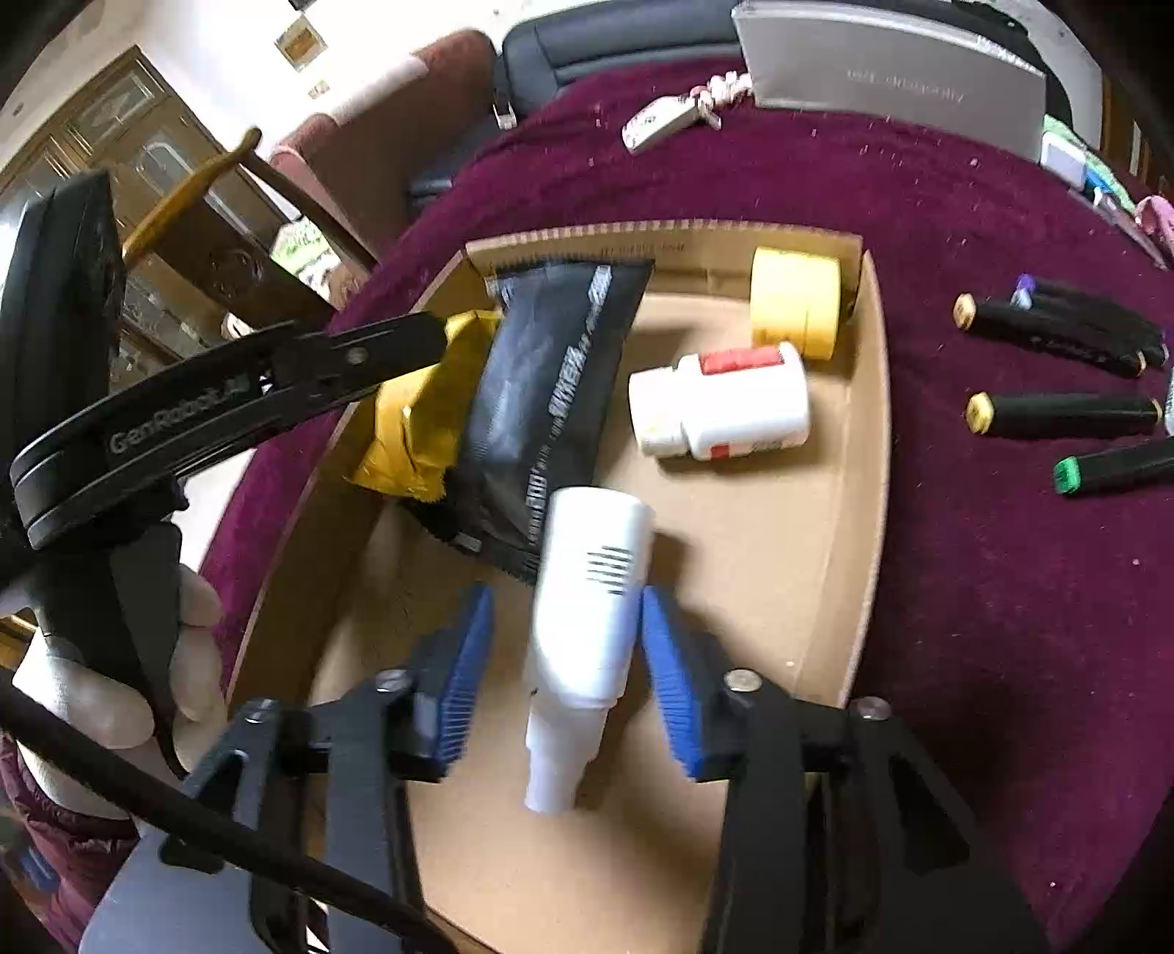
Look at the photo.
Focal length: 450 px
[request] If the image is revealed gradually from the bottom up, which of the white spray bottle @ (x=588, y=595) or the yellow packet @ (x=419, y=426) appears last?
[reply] the yellow packet
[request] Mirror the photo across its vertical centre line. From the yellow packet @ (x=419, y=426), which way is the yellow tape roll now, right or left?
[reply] left
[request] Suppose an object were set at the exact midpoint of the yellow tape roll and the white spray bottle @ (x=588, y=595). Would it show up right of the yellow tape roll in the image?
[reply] no
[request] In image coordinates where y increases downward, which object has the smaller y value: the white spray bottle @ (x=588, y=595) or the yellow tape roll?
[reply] the yellow tape roll
